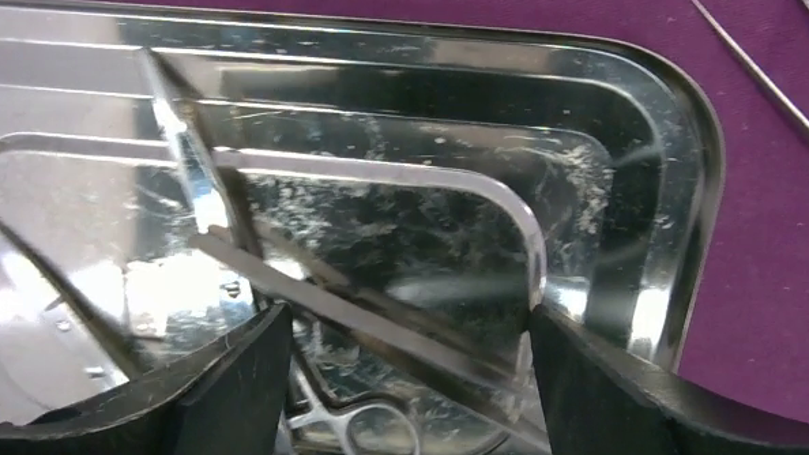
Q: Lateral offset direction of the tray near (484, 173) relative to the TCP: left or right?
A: Right, that's it.
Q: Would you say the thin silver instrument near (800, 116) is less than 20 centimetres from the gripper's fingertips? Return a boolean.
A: True
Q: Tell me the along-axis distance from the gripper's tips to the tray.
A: 2.3 centimetres in the pointing direction.
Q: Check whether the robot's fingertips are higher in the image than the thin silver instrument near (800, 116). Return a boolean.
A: False.
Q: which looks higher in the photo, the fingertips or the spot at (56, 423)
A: In the photo, the fingertips appear higher than the spot at (56, 423).
